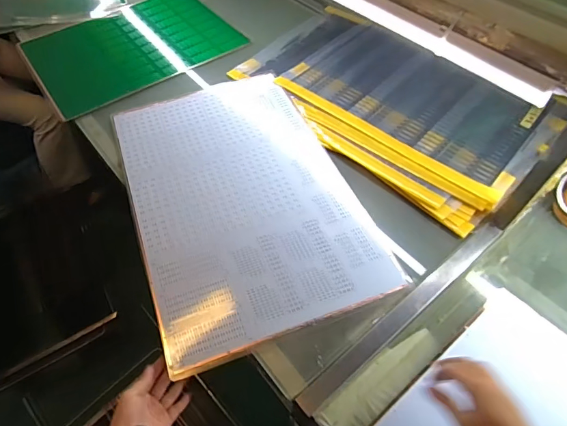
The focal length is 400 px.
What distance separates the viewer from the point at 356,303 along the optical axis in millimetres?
688

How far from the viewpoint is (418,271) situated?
1058 mm

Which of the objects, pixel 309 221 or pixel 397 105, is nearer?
pixel 309 221

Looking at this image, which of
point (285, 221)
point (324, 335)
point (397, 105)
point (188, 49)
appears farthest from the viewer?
point (188, 49)

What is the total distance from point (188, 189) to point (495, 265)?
0.591m

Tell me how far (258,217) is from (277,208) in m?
0.044

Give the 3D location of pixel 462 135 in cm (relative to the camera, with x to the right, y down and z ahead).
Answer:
(37.5, -16.8, 88.7)

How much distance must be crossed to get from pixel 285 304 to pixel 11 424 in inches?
34.99

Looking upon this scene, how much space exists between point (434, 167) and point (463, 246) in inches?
6.39

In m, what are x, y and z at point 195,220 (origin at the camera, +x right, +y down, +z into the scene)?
(-0.173, 0.014, 0.759)

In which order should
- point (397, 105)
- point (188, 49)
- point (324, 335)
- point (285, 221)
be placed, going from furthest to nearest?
point (188, 49) → point (397, 105) → point (285, 221) → point (324, 335)

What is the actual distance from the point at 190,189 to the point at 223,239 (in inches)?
5.60

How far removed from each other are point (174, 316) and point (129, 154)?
15.33 inches

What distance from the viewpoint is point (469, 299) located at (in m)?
0.711

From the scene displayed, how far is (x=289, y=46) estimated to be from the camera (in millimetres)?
1066

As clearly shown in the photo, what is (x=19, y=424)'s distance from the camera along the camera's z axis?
1.015 metres

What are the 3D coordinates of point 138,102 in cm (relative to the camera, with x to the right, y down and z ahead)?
(-36.2, -27.4, 95.2)

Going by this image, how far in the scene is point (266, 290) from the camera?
27.32 inches

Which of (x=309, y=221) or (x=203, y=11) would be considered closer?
(x=309, y=221)

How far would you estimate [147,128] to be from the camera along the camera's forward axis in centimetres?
89.4

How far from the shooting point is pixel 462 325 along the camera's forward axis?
69.2cm

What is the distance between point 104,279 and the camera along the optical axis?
1.248m

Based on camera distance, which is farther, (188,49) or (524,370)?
(188,49)
